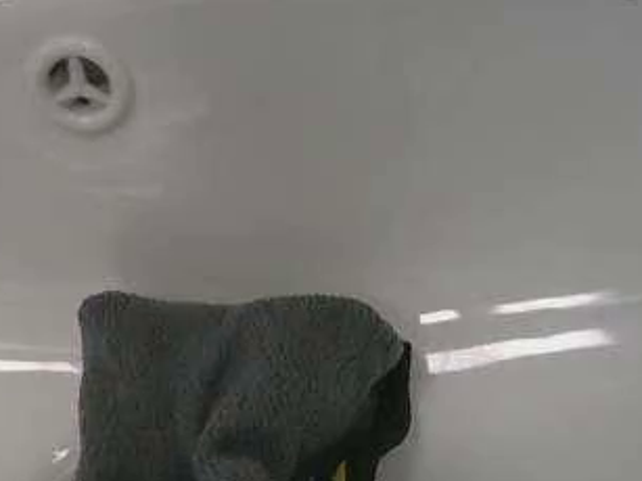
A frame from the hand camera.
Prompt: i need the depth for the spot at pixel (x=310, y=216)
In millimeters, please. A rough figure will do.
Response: 232mm.

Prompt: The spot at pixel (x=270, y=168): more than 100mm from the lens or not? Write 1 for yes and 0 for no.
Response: 1

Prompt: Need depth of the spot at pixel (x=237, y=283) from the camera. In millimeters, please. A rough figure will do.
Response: 248mm.

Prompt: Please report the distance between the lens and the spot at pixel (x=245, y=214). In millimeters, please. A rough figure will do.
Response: 235mm.

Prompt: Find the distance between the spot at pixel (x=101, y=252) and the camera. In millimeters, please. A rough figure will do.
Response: 247mm.

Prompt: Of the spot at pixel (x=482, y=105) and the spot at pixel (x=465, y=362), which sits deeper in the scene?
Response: The spot at pixel (x=465, y=362).

